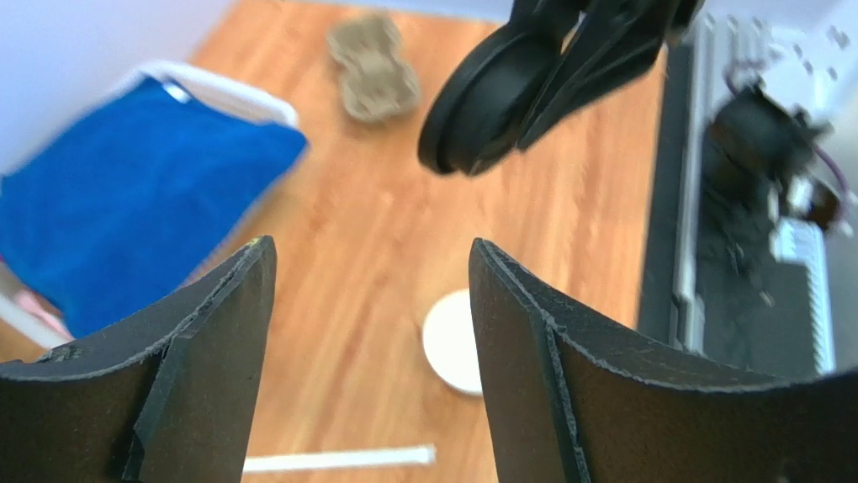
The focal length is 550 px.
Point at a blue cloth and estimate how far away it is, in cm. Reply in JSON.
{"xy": [110, 216], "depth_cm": 54.4}
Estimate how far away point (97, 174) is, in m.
0.60
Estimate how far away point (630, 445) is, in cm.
5.7
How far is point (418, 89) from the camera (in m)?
0.75
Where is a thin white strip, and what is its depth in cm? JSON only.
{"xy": [405, 456], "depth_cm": 50.0}
